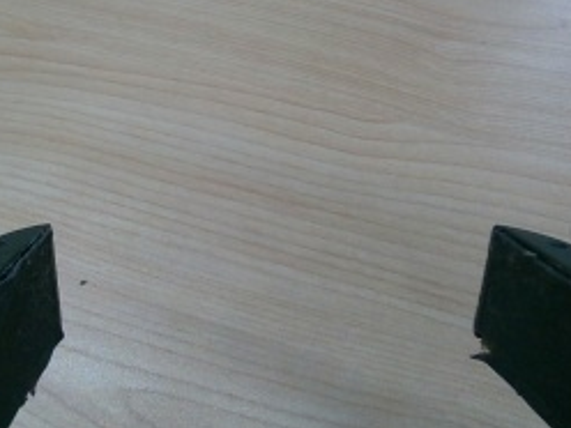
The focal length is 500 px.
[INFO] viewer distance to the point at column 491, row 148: 19 cm
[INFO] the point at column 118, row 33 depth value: 22 cm
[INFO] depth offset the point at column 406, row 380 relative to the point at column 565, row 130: -6 cm
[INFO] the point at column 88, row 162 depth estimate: 18 cm
